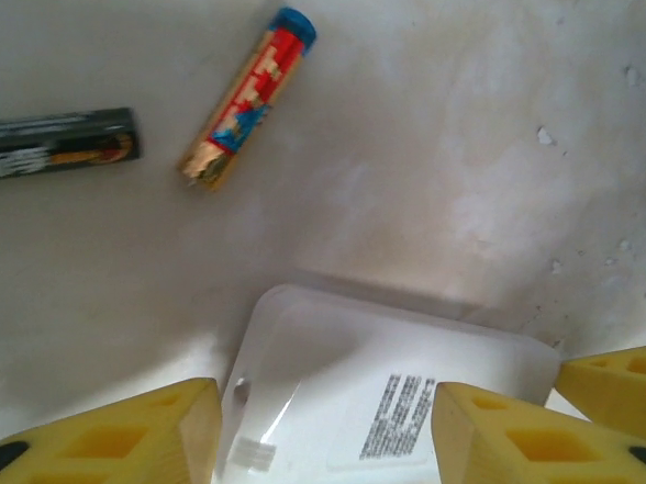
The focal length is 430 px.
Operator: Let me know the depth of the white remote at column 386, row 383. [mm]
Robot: Depth: 117 mm.
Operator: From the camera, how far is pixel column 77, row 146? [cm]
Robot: Around 7.7 cm.
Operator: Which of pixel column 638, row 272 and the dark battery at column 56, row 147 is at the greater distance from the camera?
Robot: I think pixel column 638, row 272.
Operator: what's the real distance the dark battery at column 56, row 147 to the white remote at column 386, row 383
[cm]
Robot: The distance is about 9.4 cm.
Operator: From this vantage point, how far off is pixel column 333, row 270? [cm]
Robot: Pixel column 333, row 270 sits about 12.2 cm away.
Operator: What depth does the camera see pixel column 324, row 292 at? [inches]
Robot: 4.7 in, roughly.
